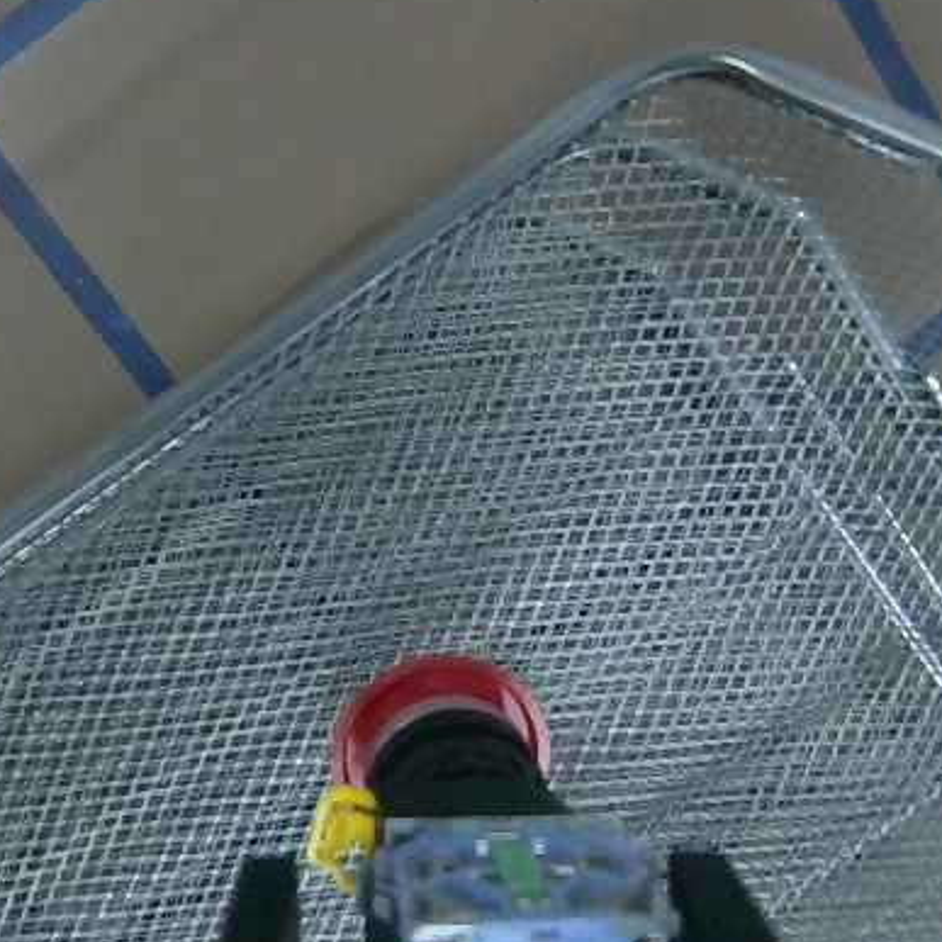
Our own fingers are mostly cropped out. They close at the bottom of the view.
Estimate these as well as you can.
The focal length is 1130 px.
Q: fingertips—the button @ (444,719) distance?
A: 3.7 inches
